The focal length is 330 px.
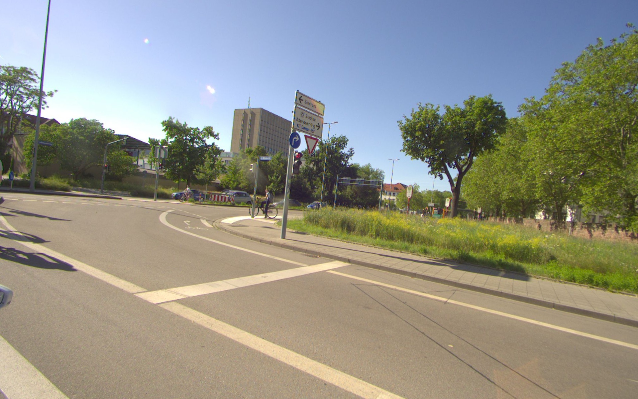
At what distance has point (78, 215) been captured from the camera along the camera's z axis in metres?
12.3

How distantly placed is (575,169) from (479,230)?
92.7ft

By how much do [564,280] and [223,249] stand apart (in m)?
9.77

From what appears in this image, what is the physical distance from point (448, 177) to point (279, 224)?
54.3 feet

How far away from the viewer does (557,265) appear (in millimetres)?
10441

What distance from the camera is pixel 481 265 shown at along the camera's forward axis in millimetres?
10526

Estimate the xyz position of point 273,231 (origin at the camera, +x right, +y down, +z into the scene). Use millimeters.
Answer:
(-2030, 960, 14218)

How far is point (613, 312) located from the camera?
689 centimetres

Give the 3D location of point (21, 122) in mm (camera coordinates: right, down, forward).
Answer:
(-50715, -14085, 55647)

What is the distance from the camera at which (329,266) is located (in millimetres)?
8745

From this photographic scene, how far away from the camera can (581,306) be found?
7.08 meters

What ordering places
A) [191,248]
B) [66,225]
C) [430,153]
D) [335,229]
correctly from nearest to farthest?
[191,248]
[66,225]
[335,229]
[430,153]

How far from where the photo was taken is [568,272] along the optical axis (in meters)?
9.57

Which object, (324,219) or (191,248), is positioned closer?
(191,248)

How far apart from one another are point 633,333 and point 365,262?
5.63 meters

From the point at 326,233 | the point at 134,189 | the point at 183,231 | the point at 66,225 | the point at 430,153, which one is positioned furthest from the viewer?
the point at 134,189

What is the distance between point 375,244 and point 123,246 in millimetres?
8381

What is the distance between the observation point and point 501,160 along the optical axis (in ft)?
126

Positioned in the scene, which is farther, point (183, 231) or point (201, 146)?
point (201, 146)

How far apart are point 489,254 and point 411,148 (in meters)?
16.2

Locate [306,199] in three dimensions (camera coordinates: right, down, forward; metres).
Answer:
(-3.28, -2.20, 78.81)

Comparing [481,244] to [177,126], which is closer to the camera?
[481,244]

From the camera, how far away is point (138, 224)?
12111 millimetres
